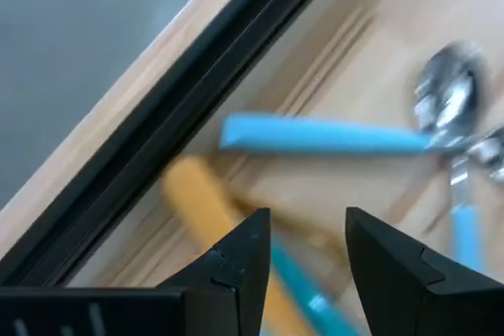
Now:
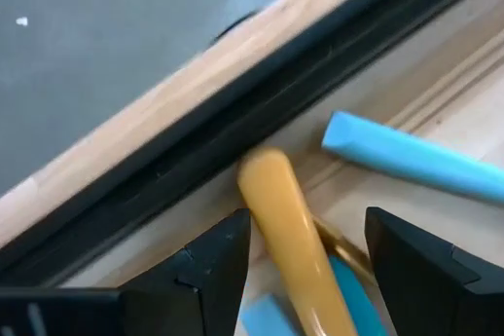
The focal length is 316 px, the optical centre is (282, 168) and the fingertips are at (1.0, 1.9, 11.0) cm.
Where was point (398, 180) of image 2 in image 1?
[297, 157]
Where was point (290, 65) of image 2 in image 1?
[180, 83]
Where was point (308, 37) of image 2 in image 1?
[190, 57]
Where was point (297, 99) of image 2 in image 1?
[192, 112]
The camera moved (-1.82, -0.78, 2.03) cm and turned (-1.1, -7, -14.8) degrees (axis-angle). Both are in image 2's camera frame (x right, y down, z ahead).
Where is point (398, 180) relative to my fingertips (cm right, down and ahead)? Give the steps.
Match in image 1: (297, 157)
Lens distortion: small
Corrected for the turn = (297, 157) rotated by (1.1, 7, 14.8) degrees = (339, 160)
Parallax in x = 339 - 398 = -59 px
Pixels from centre = 339 - 282 = 57 px
Depth = (focal length × move right - pixels from centre × move ahead) / parallax = (316 × (-1.82) - 57 × 2.03) / (-59) = (-575.12 - 115.71) / (-59) = -690.83 / (-59) = 11.7 cm
Right of the camera = (x - centre x) × depth / focal length = (398 - 282) × 11.7 / 316 = 4.3 cm
Down from the camera = (y - centre y) × depth / focal length = (180 - 168) × 11.7 / 316 = 0.4 cm
Offset = (right, down, depth) - fingertips = (4.3, 0.4, 11.7) - (1.0, 1.9, 11.0) = (3.3, -1.5, 0.7) cm
Between the fingers? maybe
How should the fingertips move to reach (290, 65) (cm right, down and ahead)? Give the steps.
Match in image 1: (180, 83)
Lens distortion: small
Corrected for the turn = (180, 83) rotated by (1.1, 7, 14.8) degrees = (245, 61)
Parallax in x = 245 - 290 = -45 px
Pixels from centre = 245 - 282 = -37 px
Depth = (focal length × move right - pixels from centre × move ahead) / parallax = (316 × (-1.82) - (-37) × 2.03) / (-45) = (-575.12 - (-75.11)) / (-45) = -500.01 / (-45) = 11.1 cm
Right of the camera = (x - centre x) × depth / focal length = (290 - 282) × 11.1 / 316 = 0.3 cm
Down from the camera = (y - centre y) × depth / focal length = (65 - 168) × 11.1 / 316 = -3.6 cm
Offset = (right, down, depth) - fingertips = (0.3, -3.6, 11.1) - (1.0, 1.9, 11.0) = (-0.7, -5.5, 0.1) cm
Between the fingers? no
